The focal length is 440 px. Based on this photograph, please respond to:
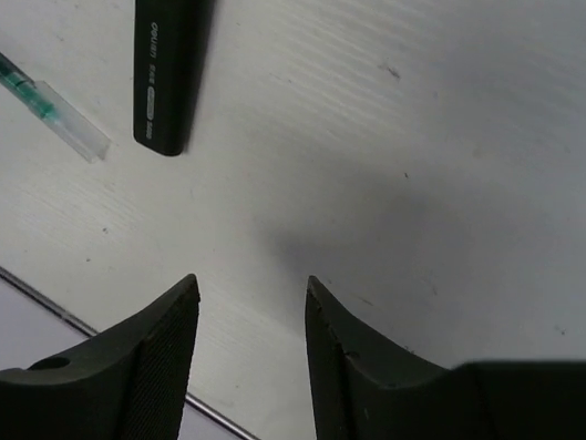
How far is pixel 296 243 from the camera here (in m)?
0.19

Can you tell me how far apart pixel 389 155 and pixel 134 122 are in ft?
0.35

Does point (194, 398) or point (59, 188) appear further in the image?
point (194, 398)

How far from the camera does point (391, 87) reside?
147mm

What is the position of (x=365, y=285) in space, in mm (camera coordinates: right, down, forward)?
(31, 29, 191)

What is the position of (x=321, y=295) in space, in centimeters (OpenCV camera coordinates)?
(0.8, 2.2, 12.5)

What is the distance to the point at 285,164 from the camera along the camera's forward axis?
0.18 meters

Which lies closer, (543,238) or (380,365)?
(380,365)

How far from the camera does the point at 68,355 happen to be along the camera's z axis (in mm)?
80

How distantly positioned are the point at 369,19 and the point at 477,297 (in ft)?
0.36

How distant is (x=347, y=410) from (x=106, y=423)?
3.9 centimetres

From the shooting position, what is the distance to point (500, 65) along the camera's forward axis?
133 mm

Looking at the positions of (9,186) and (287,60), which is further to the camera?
(9,186)

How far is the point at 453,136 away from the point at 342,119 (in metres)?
0.04

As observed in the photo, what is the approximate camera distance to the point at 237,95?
17.0cm

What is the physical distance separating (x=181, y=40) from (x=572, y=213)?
14.4 centimetres

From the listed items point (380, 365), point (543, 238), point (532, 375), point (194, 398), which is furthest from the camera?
point (194, 398)

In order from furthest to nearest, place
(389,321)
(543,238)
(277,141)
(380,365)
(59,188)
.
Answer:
(59,188) > (389,321) > (277,141) > (543,238) > (380,365)

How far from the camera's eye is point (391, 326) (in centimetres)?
19.7

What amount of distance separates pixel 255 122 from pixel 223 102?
0.050ft

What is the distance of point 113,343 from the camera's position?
0.09 meters

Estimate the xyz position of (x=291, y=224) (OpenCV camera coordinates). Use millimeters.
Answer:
(-1, 2, 190)

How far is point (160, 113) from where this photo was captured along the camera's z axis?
0.565 feet
